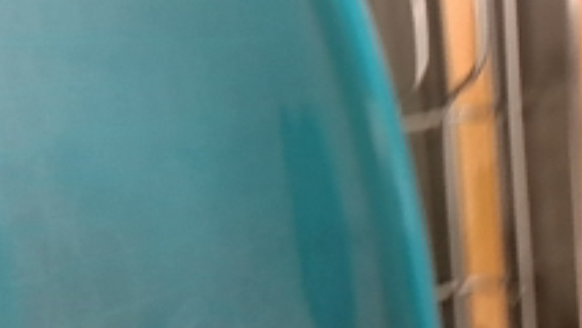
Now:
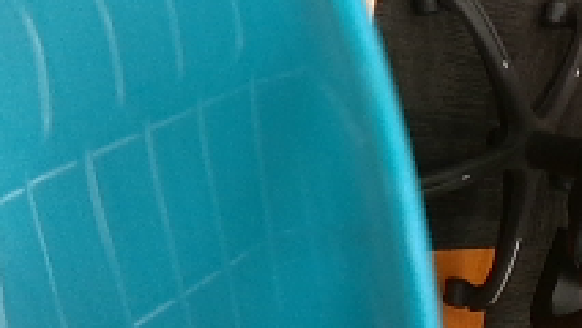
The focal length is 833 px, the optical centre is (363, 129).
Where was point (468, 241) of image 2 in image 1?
out of view
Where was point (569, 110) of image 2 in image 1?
out of view
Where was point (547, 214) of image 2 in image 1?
out of view
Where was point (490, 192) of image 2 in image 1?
out of view
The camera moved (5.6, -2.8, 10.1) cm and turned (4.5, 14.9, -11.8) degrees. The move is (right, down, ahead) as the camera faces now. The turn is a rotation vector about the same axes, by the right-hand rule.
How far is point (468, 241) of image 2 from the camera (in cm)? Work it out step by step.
Match in image 1: out of view, so can't triangulate
Depth ≈ 160.7 cm
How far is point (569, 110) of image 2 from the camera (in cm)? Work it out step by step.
Match in image 1: out of view, so can't triangulate
Depth ≈ 170.6 cm
